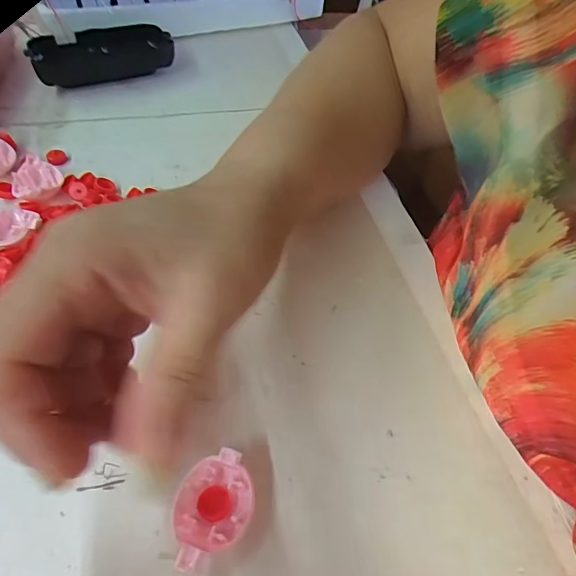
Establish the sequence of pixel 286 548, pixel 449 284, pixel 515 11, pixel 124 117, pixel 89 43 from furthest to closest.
1. pixel 89 43
2. pixel 124 117
3. pixel 449 284
4. pixel 515 11
5. pixel 286 548

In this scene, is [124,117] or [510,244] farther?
[124,117]

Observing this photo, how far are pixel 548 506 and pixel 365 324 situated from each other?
0.367 feet

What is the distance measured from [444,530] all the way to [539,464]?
0.166 ft

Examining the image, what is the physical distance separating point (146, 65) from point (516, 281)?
0.348 meters

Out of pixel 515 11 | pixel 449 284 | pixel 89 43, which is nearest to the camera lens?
pixel 515 11

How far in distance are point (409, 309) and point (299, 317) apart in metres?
0.063

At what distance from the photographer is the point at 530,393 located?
18.1 cm

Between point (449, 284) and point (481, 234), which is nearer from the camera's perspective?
point (481, 234)

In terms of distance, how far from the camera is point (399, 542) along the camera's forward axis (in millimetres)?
169

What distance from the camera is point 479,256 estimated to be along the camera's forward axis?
0.683ft

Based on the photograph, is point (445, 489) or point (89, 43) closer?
point (445, 489)

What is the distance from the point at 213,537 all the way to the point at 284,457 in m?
0.044

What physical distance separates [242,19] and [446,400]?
41.9cm

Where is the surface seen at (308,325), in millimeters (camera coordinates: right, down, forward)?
(11, 20, 230)

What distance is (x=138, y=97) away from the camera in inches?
13.93

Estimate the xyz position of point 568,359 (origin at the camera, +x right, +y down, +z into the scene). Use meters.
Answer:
(0.112, 0.028, 0.173)

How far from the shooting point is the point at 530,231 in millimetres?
192

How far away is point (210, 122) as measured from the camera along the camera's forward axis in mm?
342

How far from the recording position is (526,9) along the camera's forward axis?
0.185 m

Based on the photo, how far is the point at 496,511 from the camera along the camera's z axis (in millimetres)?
178

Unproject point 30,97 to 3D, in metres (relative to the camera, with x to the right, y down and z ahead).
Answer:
(-0.201, -0.149, 0.338)

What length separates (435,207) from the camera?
0.587 m
